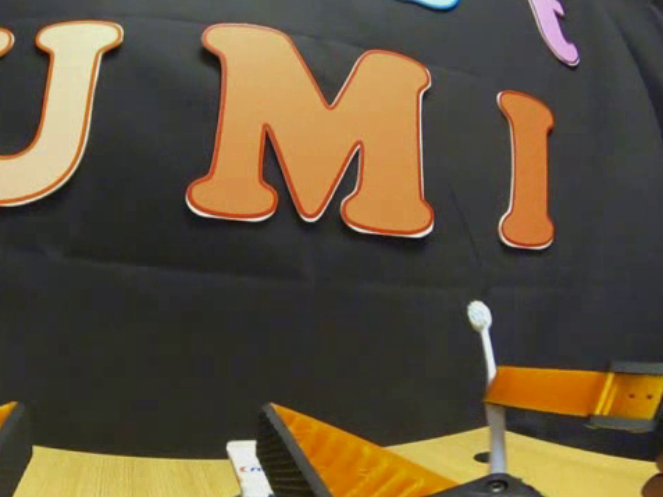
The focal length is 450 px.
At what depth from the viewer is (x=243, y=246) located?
58.8cm

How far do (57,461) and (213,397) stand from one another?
9.67 inches

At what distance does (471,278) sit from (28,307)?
0.672 m

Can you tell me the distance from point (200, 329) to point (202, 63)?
17.13 inches

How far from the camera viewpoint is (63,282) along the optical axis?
1.646 ft

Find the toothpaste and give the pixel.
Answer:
(246, 481)

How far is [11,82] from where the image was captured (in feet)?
1.577

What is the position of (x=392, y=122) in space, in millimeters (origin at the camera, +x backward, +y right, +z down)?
(-677, 108, -214)

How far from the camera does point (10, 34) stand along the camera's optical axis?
48.0 cm

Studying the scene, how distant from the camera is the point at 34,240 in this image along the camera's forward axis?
1.600ft

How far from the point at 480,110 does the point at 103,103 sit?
63.9 centimetres

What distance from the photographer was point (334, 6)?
2.227 ft

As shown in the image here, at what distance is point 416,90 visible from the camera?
0.701 m

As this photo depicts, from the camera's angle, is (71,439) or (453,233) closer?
(71,439)

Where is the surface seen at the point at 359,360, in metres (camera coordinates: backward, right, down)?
(-0.656, 0.052, 0.186)

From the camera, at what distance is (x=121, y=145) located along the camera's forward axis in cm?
53.2
